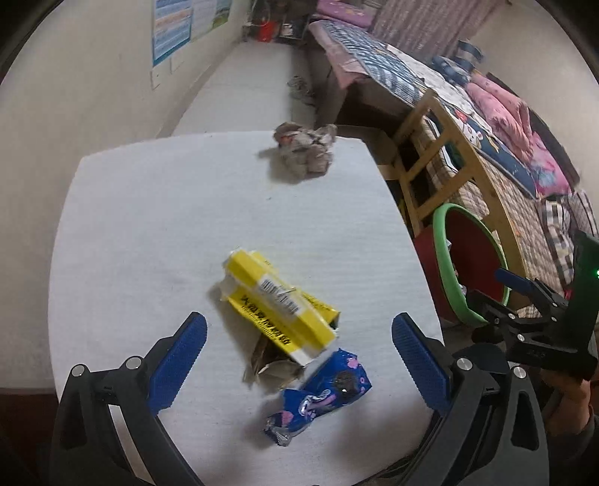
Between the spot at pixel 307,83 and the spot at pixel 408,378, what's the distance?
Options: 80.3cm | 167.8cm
167.8cm
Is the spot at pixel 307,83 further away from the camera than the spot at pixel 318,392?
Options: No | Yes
Yes
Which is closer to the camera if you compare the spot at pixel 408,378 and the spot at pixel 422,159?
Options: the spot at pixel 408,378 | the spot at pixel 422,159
the spot at pixel 408,378
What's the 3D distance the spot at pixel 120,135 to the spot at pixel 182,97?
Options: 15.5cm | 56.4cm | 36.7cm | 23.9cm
56.4cm
